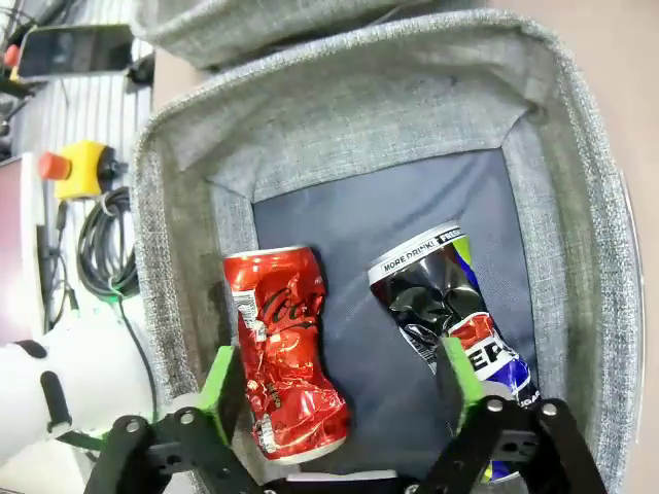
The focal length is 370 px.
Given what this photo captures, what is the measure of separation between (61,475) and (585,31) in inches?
33.23

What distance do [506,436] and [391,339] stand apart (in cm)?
13.4

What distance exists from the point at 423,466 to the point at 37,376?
357mm

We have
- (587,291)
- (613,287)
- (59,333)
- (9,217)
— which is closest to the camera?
(613,287)

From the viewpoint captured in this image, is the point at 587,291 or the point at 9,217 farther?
the point at 9,217

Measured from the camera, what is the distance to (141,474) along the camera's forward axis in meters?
0.077

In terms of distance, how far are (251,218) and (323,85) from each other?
0.096m

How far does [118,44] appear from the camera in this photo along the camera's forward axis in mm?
374

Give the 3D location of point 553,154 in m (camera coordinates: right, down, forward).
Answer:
(0.121, -0.054, 0.173)

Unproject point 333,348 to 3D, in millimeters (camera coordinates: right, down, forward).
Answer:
(2, 58, 226)

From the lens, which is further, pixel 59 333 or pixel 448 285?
pixel 59 333

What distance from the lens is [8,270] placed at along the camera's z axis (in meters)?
0.443

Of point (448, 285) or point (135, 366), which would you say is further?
point (135, 366)

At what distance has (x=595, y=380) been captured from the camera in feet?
0.468

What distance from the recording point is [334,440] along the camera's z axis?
187 millimetres

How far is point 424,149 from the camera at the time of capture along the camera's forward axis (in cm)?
20.7

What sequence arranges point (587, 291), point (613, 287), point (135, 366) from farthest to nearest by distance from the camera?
1. point (135, 366)
2. point (587, 291)
3. point (613, 287)

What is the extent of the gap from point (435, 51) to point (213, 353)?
0.202m

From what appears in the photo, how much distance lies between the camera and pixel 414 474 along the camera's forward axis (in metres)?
0.206

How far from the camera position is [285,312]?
18.9 cm

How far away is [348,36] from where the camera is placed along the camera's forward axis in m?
0.144

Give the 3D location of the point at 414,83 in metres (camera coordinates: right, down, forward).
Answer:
(0.047, -0.095, 0.190)

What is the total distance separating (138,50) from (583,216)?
588 mm
